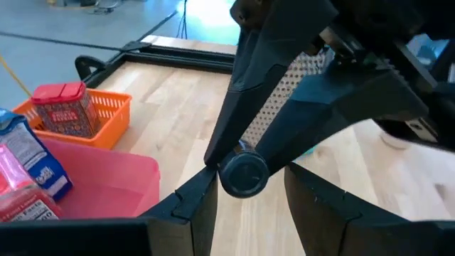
Q1. how far up or down should you move the gripper, in its own frame, to line up on the red tray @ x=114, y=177, in m?
A1. 0.104 down

Q2. Do we move right or left to line up with the red-lidded jar?
A2. left

Q3. How far forward, along the gripper's axis, is the red-lidded jar from the tips of the jaws, in m? Leave out the unit.
A3. 0.223

Q4. With respect to the gripper, is the red tray located on the left or on the right?
A4. left

